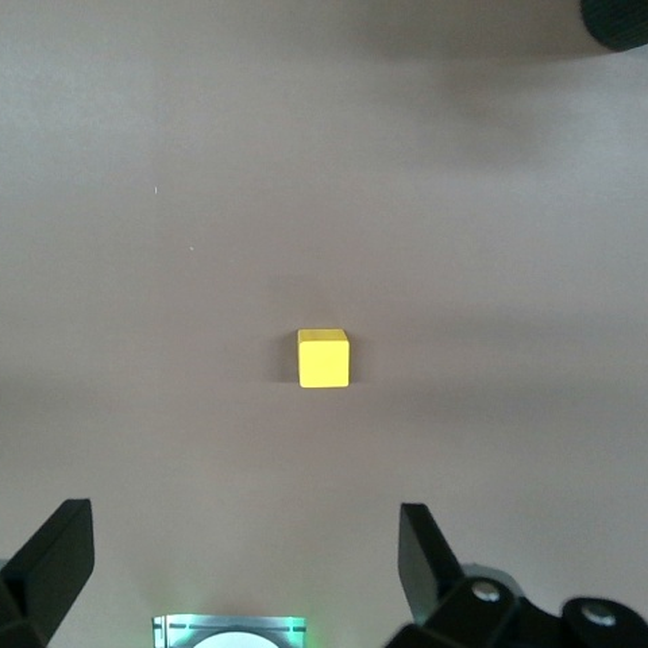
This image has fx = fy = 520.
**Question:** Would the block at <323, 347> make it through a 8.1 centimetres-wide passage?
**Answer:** Yep.

